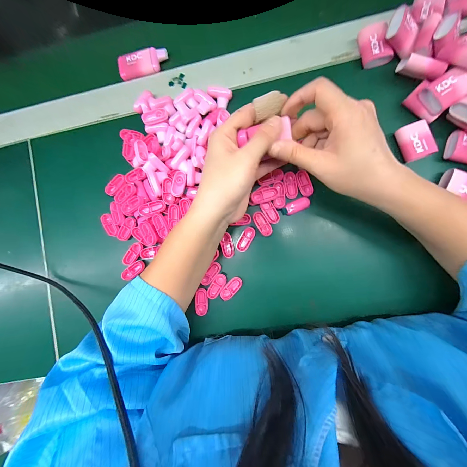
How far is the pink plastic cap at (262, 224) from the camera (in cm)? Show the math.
Edge pixels: (254, 212), (270, 235)
Physical size: about 3.6 cm
Apparent size = sqrt((270 - 254)^2 + (235 - 212)^2) = 28 px
Focal length: about 200 px
Distance from the camera = focal length * physical size / apparent size = 200 * 3.6 / 28 = 25.7 cm
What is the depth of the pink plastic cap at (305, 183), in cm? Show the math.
Edge pixels: (300, 170), (309, 197)
Physical size: about 3.6 cm
Apparent size = sqrt((309 - 300)^2 + (197 - 170)^2) = 28 px
Distance from the camera = focal length * physical size / apparent size = 200 * 3.6 / 28 = 25.7 cm
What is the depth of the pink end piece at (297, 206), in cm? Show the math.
Edge pixels: (284, 210), (310, 200)
Physical size: about 3.4 cm
Apparent size = sqrt((310 - 284)^2 + (210 - 200)^2) = 28 px
Distance from the camera = focal length * physical size / apparent size = 200 * 3.4 / 28 = 24.3 cm
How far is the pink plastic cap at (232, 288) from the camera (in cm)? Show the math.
Edge pixels: (240, 278), (221, 299)
Physical size: about 3.7 cm
Apparent size = sqrt((240 - 221)^2 + (299 - 278)^2) = 28 px
Distance from the camera = focal length * physical size / apparent size = 200 * 3.7 / 28 = 26.4 cm
